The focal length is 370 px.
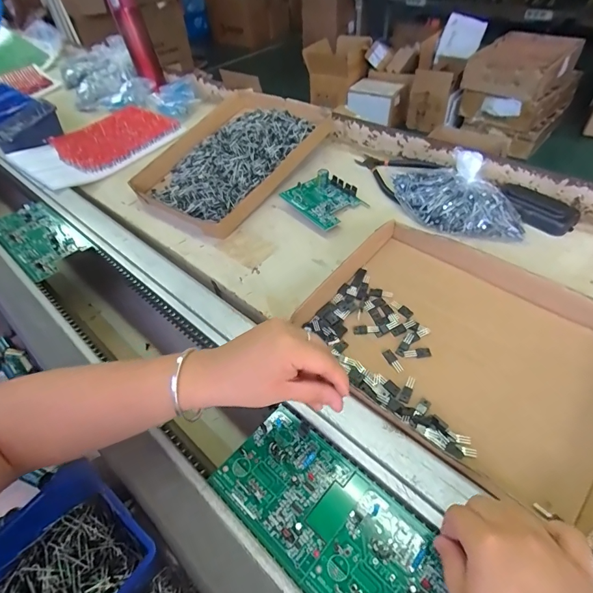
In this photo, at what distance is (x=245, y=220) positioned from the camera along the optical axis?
1.966 feet

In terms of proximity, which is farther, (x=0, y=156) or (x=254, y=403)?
(x=0, y=156)

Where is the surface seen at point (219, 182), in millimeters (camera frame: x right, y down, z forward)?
(-133, -196, 633)

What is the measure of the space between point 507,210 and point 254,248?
35.5 cm

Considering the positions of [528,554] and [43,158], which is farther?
[43,158]

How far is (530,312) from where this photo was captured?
416 mm

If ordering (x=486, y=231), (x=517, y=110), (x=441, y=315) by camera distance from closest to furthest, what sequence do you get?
1. (x=441, y=315)
2. (x=486, y=231)
3. (x=517, y=110)

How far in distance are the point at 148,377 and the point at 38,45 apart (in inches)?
76.75

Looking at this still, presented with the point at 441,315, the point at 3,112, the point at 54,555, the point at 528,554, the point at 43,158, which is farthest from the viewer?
the point at 3,112

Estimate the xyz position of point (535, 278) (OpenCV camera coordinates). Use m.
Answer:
(0.273, -0.020, 0.420)

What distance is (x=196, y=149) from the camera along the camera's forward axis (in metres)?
0.715

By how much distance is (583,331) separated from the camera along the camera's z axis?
39.4 cm

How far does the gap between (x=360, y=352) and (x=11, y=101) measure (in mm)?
1232

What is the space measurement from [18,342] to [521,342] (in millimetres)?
623

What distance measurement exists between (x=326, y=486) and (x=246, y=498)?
7.0 cm

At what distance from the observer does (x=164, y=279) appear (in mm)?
516

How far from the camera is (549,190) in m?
0.531

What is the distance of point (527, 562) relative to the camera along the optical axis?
205 mm

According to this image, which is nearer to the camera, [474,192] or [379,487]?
[379,487]

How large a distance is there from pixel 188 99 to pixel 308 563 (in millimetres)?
1027

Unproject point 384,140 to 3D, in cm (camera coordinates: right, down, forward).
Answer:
(16.1, -28.5, 67.1)

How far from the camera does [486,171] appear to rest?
0.573m

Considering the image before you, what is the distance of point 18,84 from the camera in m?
1.375
